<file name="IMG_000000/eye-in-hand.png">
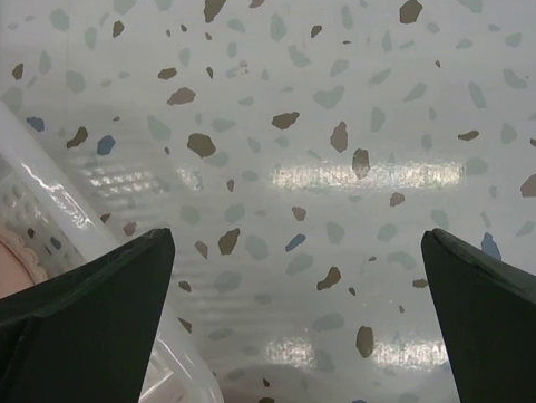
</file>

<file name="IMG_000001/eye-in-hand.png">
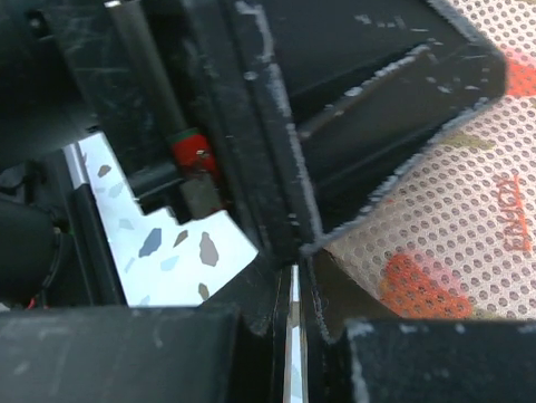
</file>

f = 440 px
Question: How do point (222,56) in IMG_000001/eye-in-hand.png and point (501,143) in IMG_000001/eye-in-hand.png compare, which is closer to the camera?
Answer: Point (222,56) in IMG_000001/eye-in-hand.png is nearer the lens.

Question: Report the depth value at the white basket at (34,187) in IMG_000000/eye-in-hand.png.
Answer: 21.3 centimeters, roughly.

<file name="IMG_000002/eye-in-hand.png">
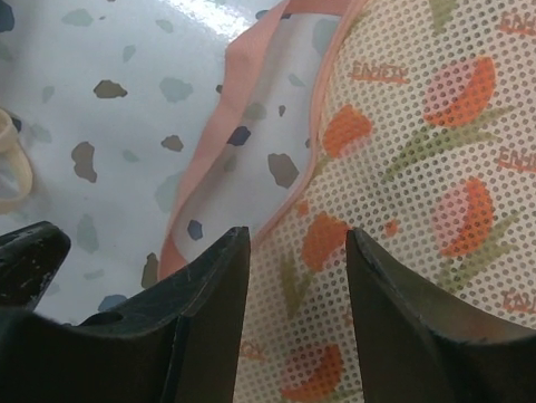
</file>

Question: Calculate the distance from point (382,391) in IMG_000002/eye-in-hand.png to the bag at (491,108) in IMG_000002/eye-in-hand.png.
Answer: I'd say 11.3 centimeters.

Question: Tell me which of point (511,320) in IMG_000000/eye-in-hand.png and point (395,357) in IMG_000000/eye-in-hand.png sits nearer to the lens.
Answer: It's point (511,320) in IMG_000000/eye-in-hand.png.

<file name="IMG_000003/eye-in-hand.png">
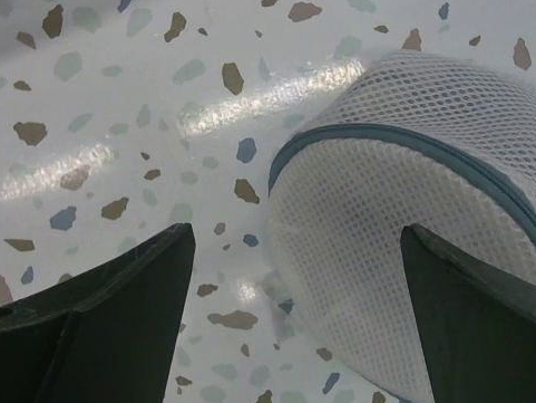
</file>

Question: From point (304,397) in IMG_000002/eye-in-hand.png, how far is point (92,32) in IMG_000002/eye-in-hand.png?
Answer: Somewhere around 18.3 centimeters.

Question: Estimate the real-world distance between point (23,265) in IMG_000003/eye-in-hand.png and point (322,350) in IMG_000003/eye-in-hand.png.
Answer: Around 19.6 centimeters, point to point.

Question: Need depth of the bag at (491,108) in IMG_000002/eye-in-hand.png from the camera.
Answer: It's roughly 15.0 centimeters from the lens.

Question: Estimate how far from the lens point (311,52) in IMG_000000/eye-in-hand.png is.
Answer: 30.2 centimeters, roughly.

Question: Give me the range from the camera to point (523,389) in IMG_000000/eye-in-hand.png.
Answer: Depth: 8.1 centimeters.

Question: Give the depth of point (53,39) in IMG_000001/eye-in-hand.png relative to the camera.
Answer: It's roughly 8.3 centimeters from the lens.

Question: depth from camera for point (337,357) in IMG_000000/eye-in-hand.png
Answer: Maybe 29.4 centimeters.

